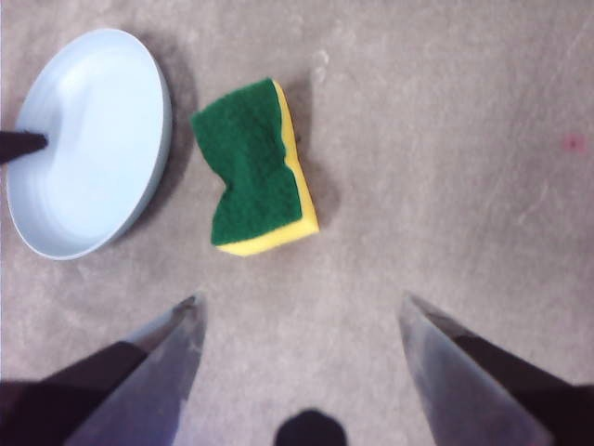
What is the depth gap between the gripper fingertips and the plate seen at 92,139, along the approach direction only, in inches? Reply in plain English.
Ignoring sideways offset, the plate seen at 92,139 is ahead of the fingertips along the approach axis by 10.6 inches.
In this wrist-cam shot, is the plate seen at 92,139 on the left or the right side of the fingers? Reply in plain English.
For alignment with the plate seen at 92,139, the direction of travel is left.
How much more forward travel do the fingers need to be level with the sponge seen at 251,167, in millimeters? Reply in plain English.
Along the gripper's pointing direction, the sponge seen at 251,167 lies ahead of the fingertips by 139 millimeters.
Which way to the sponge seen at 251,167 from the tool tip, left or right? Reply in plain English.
Relative to the end effector, the sponge seen at 251,167 falls on the left.
